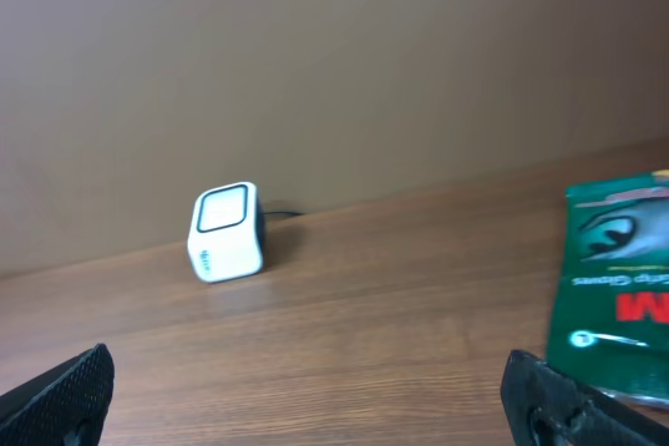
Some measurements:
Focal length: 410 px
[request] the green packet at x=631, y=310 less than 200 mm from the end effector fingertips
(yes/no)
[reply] No
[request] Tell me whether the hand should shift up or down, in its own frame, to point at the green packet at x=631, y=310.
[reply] Down
